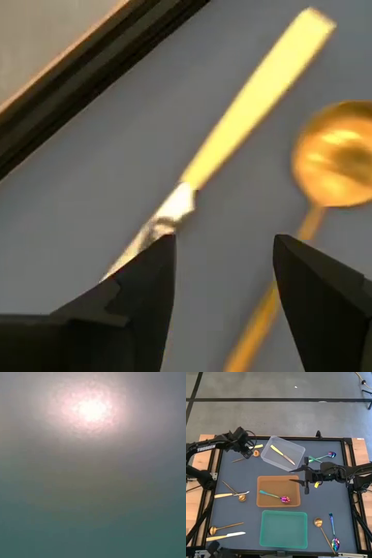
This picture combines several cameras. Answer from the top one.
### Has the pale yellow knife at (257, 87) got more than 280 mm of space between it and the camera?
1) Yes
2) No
2) No

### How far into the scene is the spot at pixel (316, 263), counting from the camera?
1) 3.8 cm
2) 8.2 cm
2) 8.2 cm

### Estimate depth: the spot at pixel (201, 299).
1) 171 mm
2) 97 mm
1) 171 mm

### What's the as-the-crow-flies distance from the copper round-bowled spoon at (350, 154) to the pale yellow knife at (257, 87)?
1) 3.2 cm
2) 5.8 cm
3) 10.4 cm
2) 5.8 cm

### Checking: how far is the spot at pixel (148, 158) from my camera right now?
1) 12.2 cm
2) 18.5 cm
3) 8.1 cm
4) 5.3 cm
2) 18.5 cm

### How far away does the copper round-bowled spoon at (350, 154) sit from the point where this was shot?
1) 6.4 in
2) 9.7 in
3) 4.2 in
1) 6.4 in

